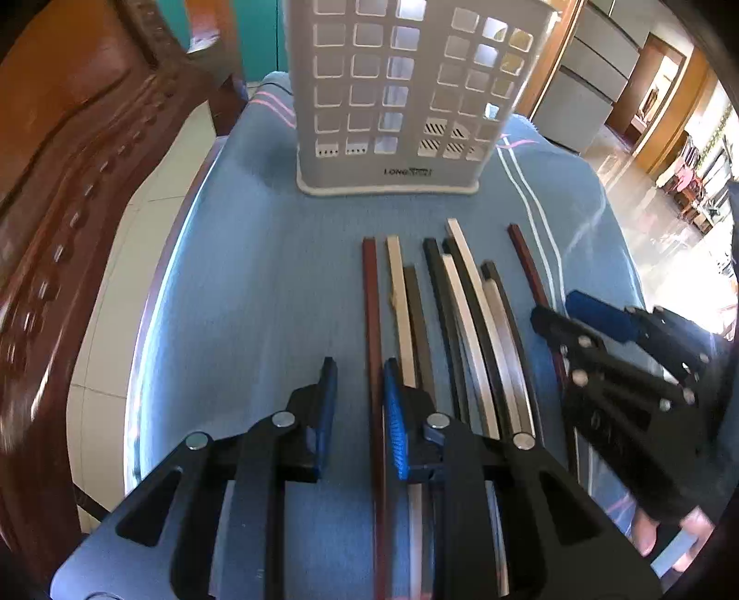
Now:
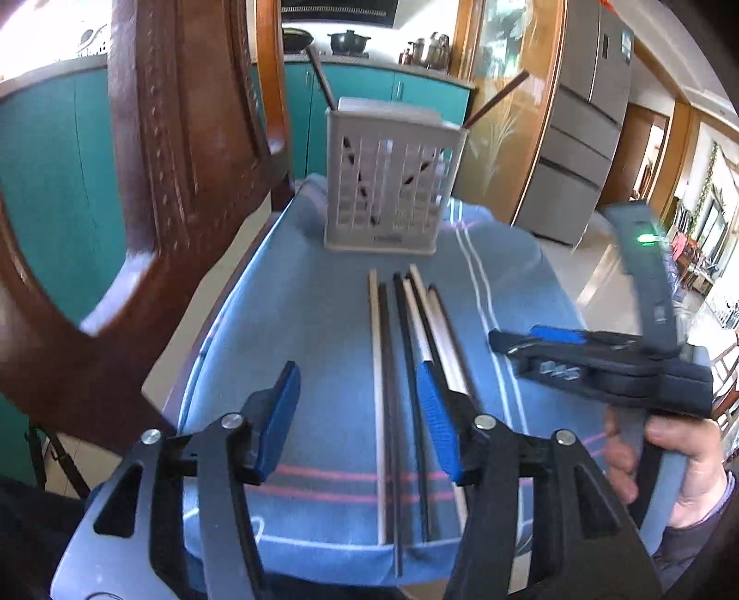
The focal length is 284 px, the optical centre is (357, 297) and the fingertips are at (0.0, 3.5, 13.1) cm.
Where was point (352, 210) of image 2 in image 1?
[343, 129]
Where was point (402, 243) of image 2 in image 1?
[431, 176]
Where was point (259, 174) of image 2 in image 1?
[163, 92]
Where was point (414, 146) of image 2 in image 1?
[466, 17]
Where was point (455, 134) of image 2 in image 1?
[544, 7]
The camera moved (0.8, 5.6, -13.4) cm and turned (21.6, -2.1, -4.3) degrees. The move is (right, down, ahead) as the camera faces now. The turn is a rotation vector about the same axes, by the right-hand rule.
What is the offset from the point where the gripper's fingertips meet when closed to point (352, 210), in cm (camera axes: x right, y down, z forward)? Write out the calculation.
In image 1: (343, 129)
Lens distortion: too large to triangulate
Depth by eye ≈ 29.4 cm
Right of the camera ≈ -0.6 cm
Down from the camera ≈ -9.3 cm
Offset = (right, down, depth) - fingertips = (-0.6, -9.3, 29.4) - (0.0, 3.5, 13.1) = (-0.6, -12.8, 16.3) cm
Between the fingers? no
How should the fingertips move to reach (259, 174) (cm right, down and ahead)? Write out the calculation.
In image 1: (163, 92)
Lens distortion: too large to triangulate
Depth by eye ≈ 26.3 cm
Right of the camera ≈ -10.2 cm
Down from the camera ≈ -12.8 cm
Offset = (right, down, depth) - fingertips = (-10.2, -12.8, 26.3) - (0.0, 3.5, 13.1) = (-10.2, -16.3, 13.2) cm
Between the fingers? no
